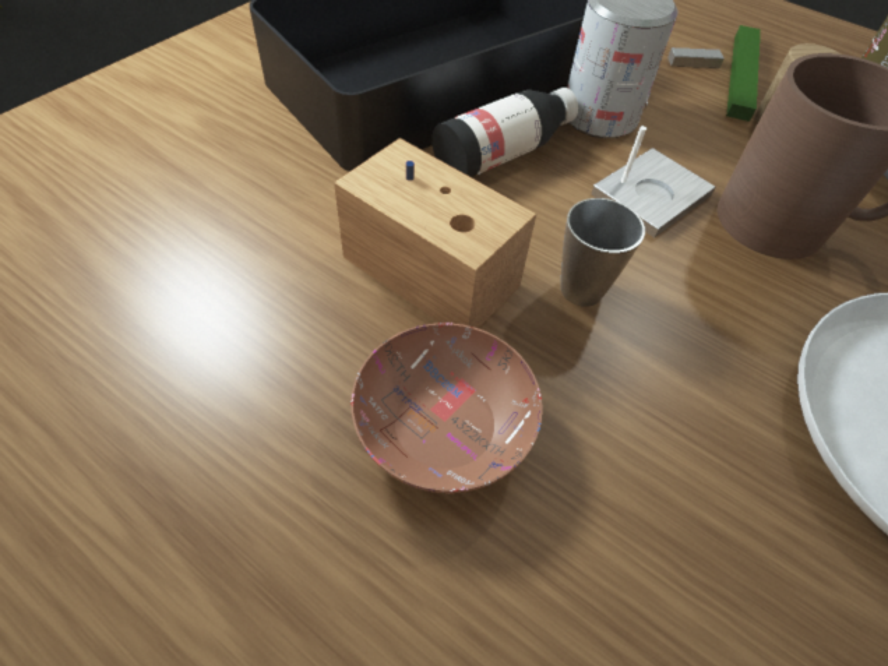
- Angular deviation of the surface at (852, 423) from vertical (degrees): 90 deg
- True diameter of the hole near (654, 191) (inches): 1.3 in
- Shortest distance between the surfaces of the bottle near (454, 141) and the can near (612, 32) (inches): 0.3 in
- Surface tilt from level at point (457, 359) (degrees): 39 deg
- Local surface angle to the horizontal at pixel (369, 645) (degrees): 0 deg
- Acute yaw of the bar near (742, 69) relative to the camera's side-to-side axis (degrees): 71 deg
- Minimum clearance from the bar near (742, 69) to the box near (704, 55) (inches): 0.5 in
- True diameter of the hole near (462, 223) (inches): 0.6 in
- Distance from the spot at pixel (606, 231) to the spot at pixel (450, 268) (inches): 5.0 in
